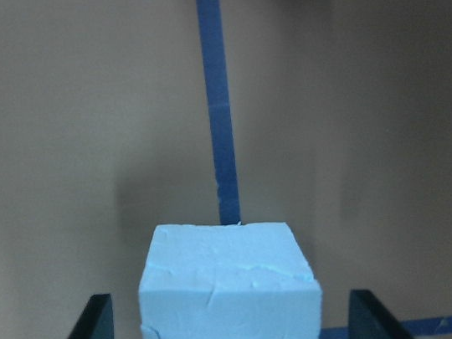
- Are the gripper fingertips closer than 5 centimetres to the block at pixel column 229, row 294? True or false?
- true
